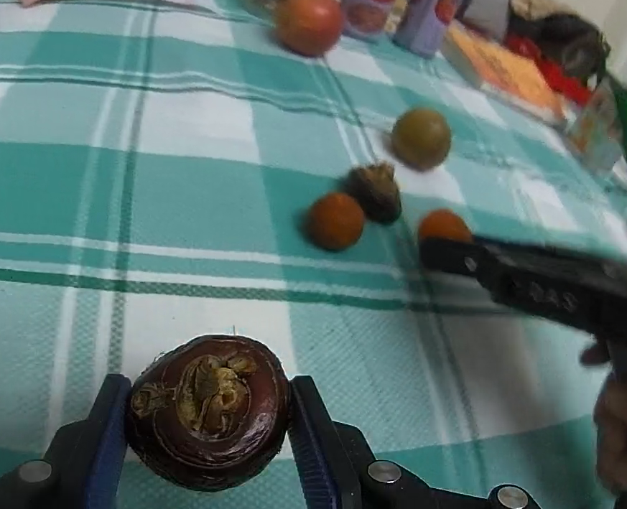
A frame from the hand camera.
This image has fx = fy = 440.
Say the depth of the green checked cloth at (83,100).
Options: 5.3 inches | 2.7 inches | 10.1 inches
10.1 inches
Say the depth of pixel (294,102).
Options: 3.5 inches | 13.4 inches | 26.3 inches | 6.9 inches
13.4 inches
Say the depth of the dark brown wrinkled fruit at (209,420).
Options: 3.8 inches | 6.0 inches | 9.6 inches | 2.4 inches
3.8 inches
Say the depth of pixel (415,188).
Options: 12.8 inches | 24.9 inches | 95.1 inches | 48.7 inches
12.8 inches
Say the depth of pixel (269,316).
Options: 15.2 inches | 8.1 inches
8.1 inches
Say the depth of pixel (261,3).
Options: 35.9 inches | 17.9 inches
17.9 inches
